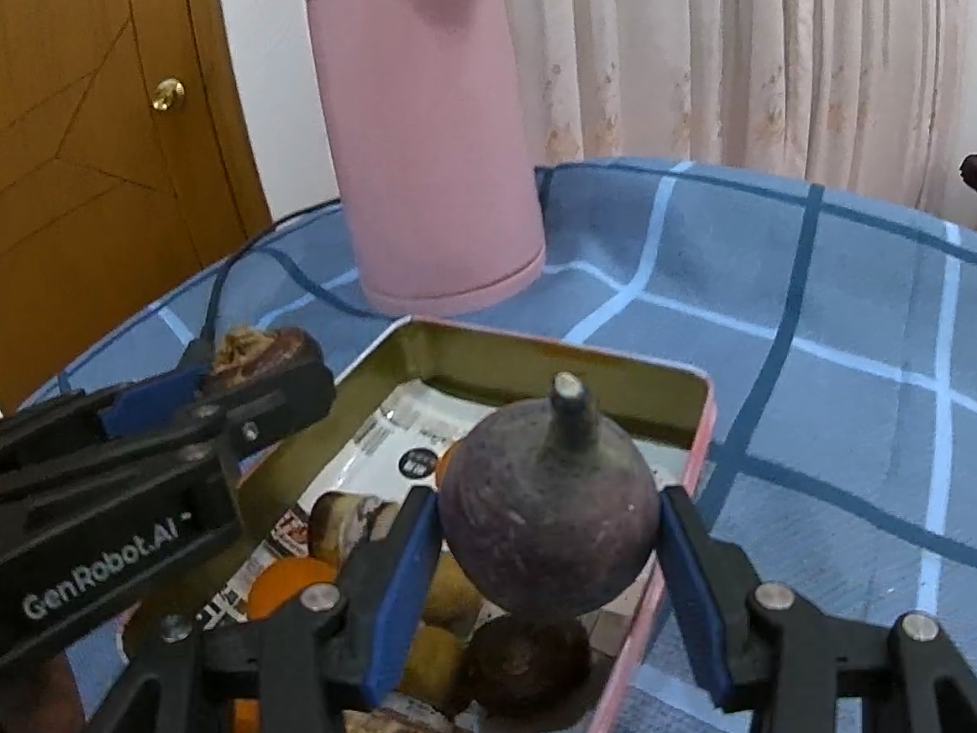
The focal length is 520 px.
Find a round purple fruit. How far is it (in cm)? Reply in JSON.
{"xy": [548, 504], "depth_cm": 9.5}
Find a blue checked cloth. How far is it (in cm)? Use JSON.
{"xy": [968, 440], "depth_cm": 19.9}
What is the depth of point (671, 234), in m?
0.337
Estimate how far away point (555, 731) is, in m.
0.132
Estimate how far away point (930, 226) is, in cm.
26.4
